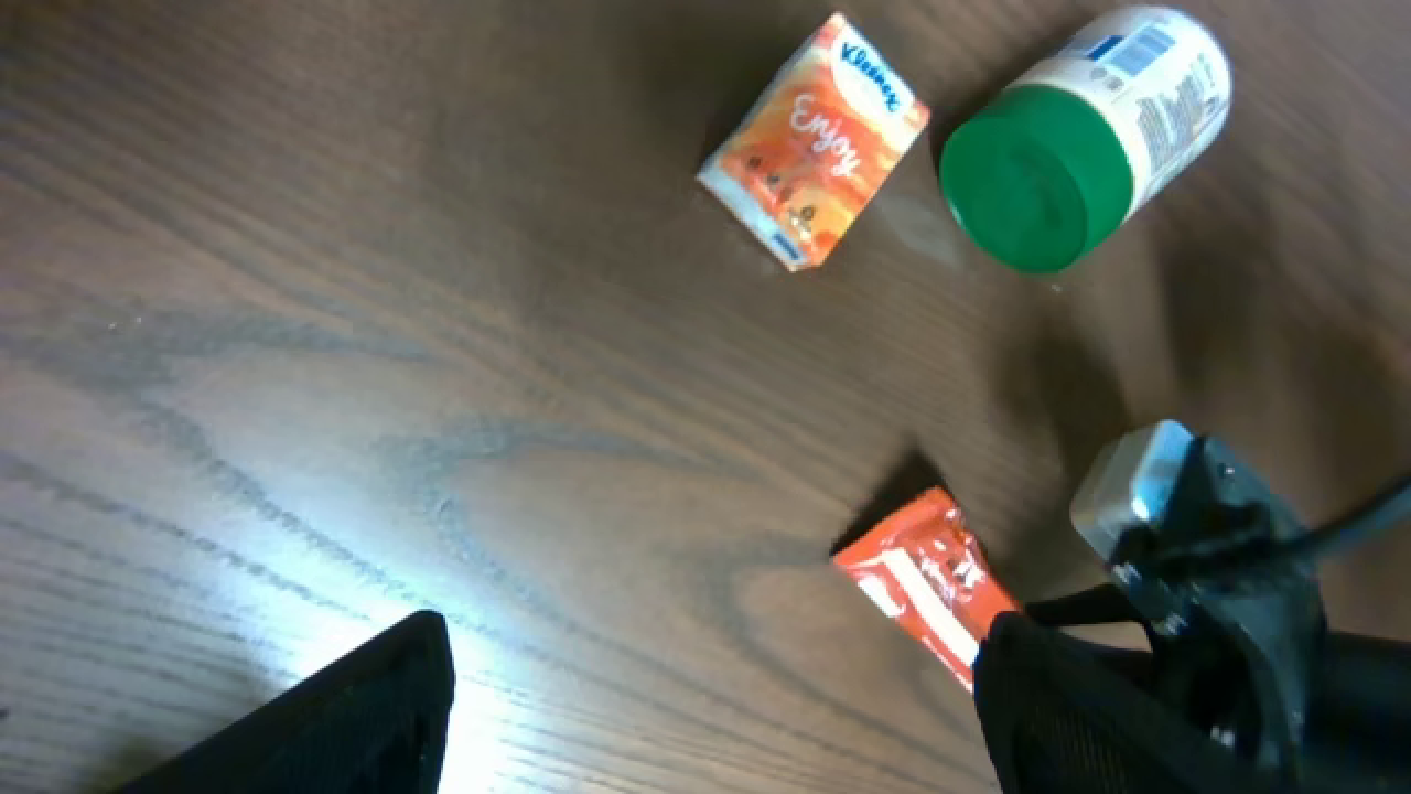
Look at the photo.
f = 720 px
Q: I'd like to know the width of the orange Kleenex tissue pack at (801, 166).
A: 0.051 m.
Q: how far away is the orange Kleenex tissue pack at (801, 166) from the camera in this shot
A: 0.240 m.
Q: Depth estimate for the green-lidded jar at (1099, 124), please.
A: 0.236 m.
